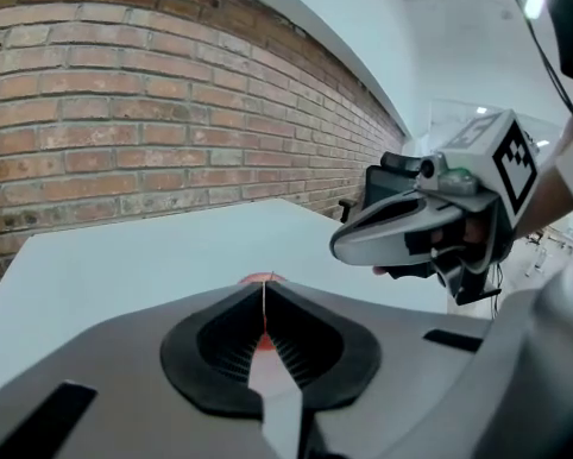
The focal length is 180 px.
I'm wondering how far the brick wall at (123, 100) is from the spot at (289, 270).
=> 512 mm
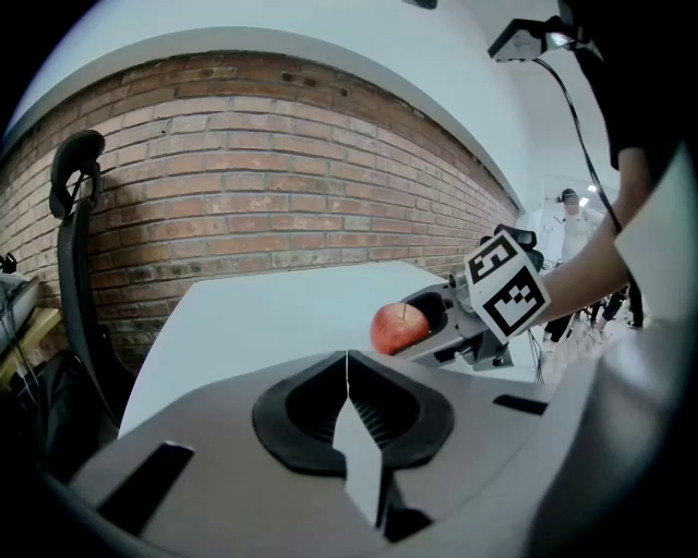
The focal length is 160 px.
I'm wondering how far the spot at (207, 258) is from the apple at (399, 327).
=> 520 mm
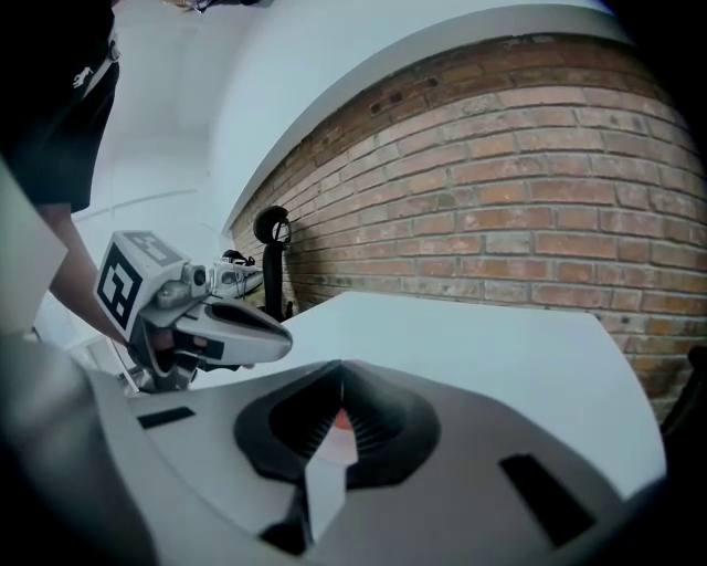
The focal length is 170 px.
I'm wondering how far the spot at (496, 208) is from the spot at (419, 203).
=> 199 mm
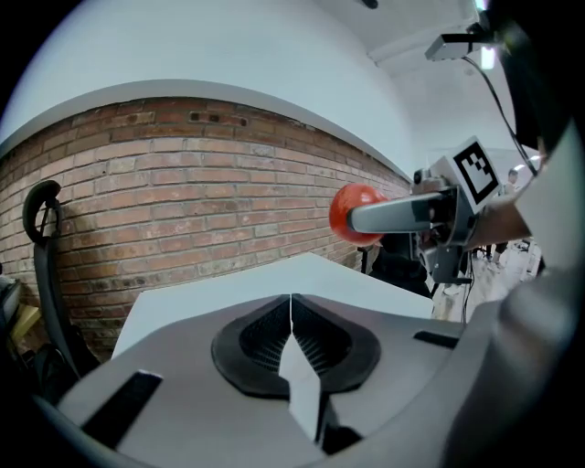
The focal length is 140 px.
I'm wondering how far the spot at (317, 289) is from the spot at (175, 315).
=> 444 mm
